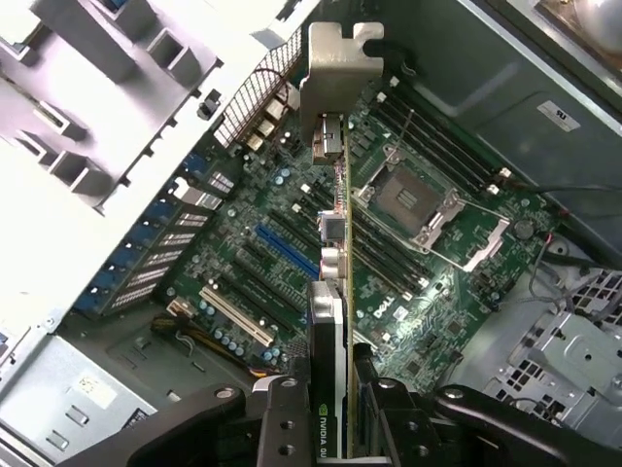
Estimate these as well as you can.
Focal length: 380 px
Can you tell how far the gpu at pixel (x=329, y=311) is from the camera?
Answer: approximately 0.139 m
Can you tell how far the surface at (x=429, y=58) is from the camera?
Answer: approximately 0.336 m
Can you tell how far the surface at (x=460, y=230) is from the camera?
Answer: approximately 0.392 m
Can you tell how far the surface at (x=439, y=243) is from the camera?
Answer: approximately 0.392 m
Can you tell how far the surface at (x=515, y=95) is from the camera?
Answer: approximately 0.298 m
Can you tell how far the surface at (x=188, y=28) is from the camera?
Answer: approximately 0.401 m
